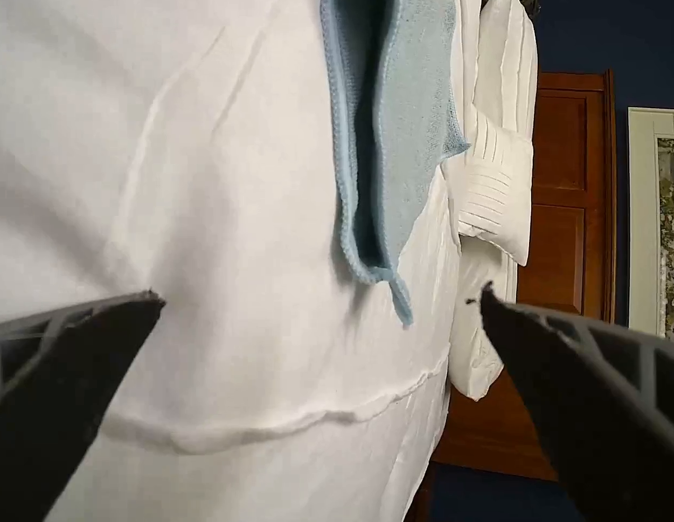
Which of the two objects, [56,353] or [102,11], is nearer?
[56,353]

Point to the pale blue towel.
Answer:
(413, 115)

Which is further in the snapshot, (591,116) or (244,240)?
(591,116)

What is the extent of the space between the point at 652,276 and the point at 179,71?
2.229 meters

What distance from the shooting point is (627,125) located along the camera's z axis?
205.7 centimetres

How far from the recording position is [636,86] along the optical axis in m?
2.071

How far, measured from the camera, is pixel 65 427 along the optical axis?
8.4 cm

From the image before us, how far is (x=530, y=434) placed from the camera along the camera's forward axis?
1891mm

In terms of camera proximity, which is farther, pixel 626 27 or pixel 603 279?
pixel 626 27

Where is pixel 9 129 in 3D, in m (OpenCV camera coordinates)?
(-0.061, -0.023, 0.090)

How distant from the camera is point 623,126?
2.060 m

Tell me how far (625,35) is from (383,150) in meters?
2.476

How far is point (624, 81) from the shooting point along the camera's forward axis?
2083 millimetres

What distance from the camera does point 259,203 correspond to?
143 millimetres

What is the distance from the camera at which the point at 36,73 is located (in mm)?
93

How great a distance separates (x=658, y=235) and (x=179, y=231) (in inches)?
89.29

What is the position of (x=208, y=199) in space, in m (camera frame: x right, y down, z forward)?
(-0.031, -0.014, 0.125)

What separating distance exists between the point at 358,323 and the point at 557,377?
150 mm
